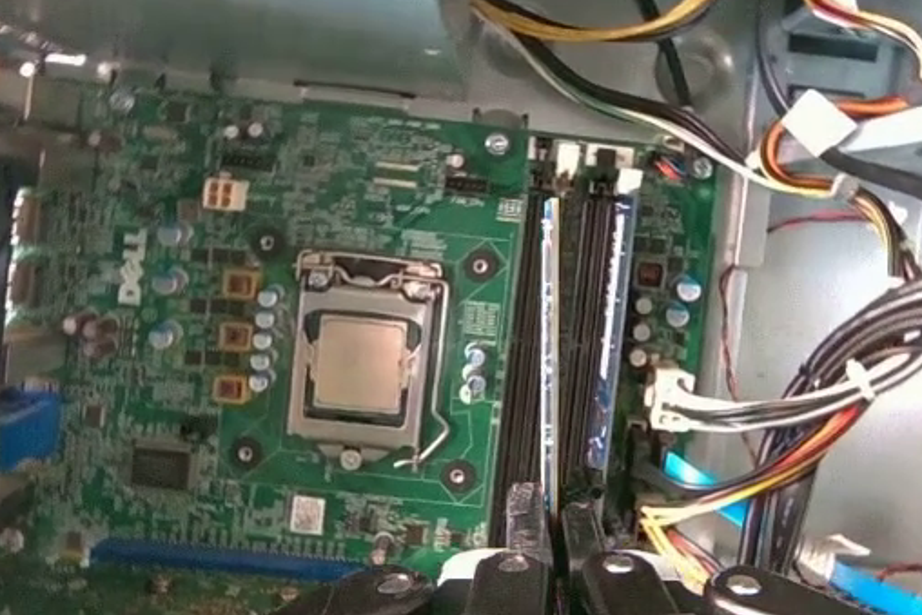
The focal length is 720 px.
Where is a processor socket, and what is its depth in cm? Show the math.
Location: (371, 314)
Edges: (361, 452), (374, 256)
Apparent size = sqrt((374 - 361)^2 + (452 - 256)^2) = 196 px
Physical size ≈ 6.9 cm
Distance = focal length * physical size / apparent size = 720 * 6.9 / 196 = 25.3 cm
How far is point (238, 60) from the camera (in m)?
0.228
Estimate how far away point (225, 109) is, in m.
0.253
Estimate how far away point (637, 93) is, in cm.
26.8
